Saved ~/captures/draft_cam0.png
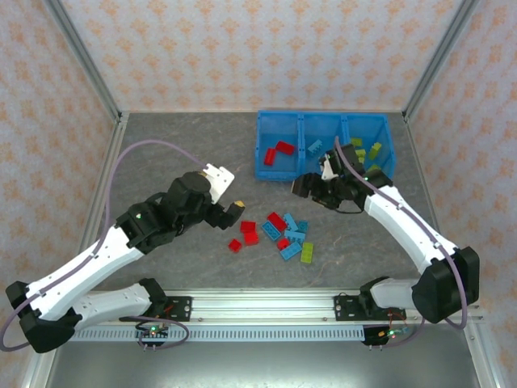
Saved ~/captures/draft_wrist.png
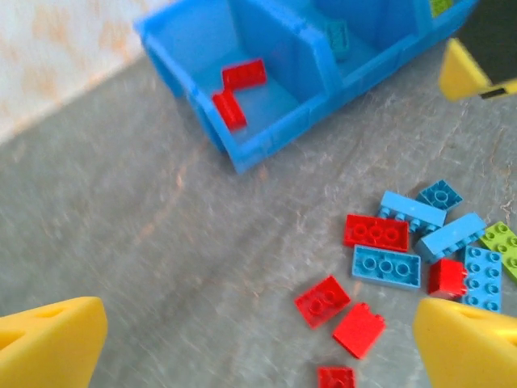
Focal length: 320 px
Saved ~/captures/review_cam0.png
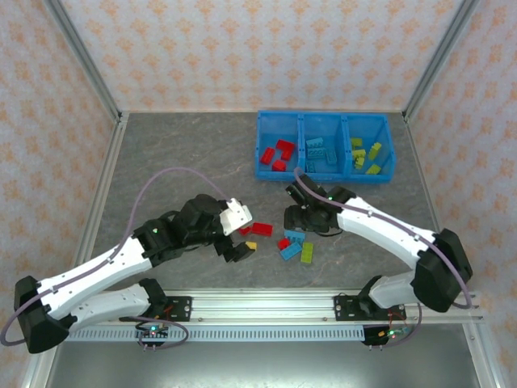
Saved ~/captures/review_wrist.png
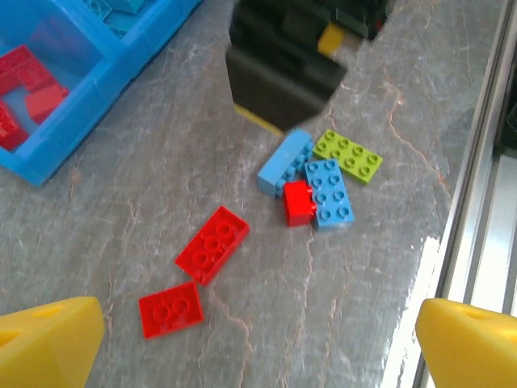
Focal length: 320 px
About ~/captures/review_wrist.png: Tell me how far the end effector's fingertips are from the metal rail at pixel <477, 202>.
28.8 cm
